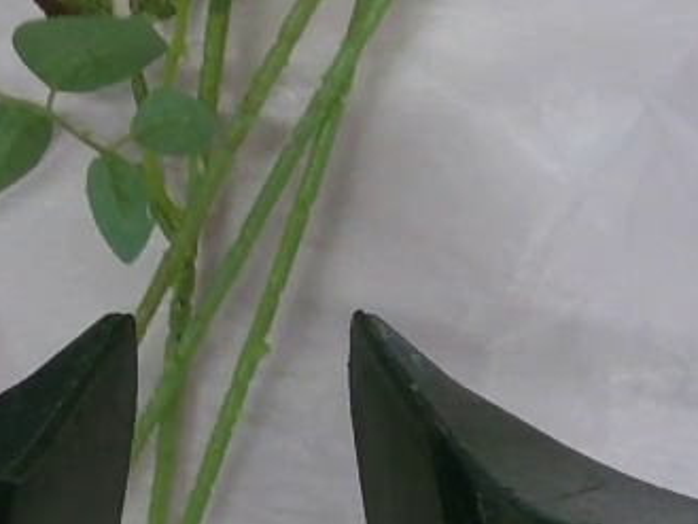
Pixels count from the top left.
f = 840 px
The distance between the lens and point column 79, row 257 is 22.2 cm.
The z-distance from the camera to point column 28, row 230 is 22.2 cm.
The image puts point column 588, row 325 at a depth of 21.8 cm.
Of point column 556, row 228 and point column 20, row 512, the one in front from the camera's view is point column 20, row 512.
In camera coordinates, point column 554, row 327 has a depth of 21.9 cm.
